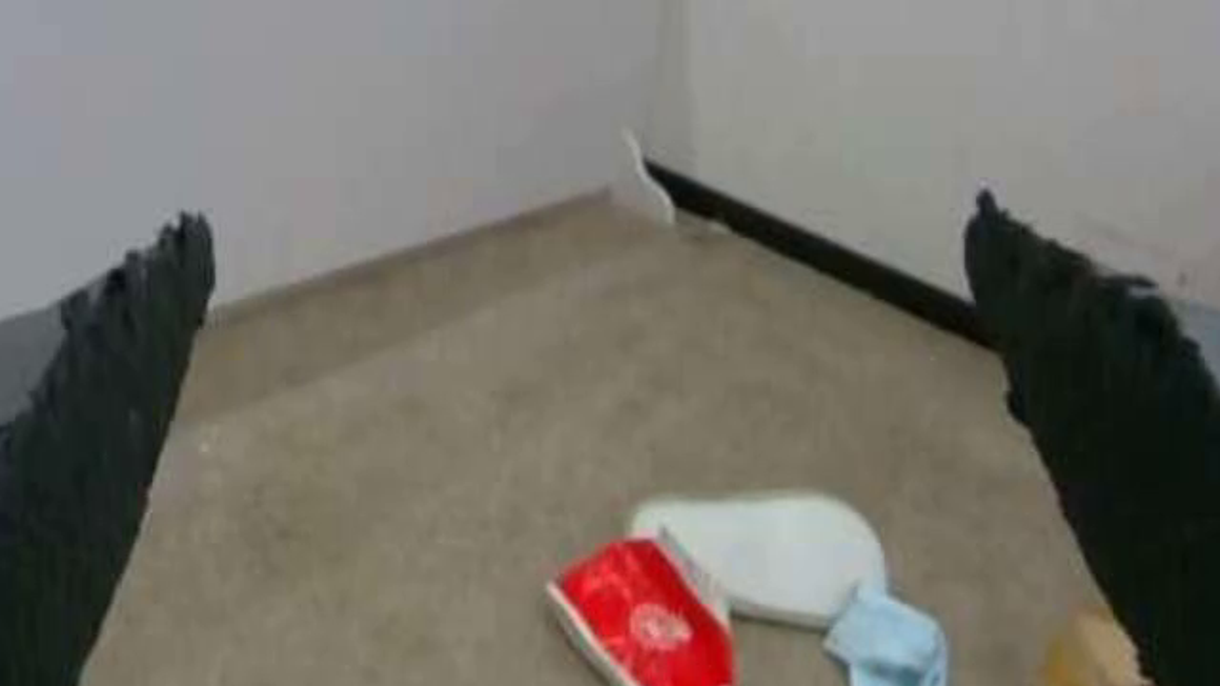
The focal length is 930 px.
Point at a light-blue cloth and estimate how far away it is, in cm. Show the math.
Pixel: (896, 650)
Endpoints: (831, 653), (947, 657)
Size in pixels = √((947 − 831)² + (657 − 653)²) = 116 px
True size ≈ 9.7 cm
Distance = focal length × true size ÷ size in pixels = 930 × 9.7 ÷ 116 = 77.8 cm
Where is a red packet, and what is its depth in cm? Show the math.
Pixel: (649, 618)
Endpoints: (612, 681), (719, 589)
Size in pixels = √((719 − 612)² + (681 − 589)²) = 141 px
True size ≈ 10.5 cm
Distance = focal length × true size ÷ size in pixels = 930 × 10.5 ÷ 141 = 69.3 cm
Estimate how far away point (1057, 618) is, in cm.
93.0
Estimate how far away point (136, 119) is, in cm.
93.7
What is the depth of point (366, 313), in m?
1.19
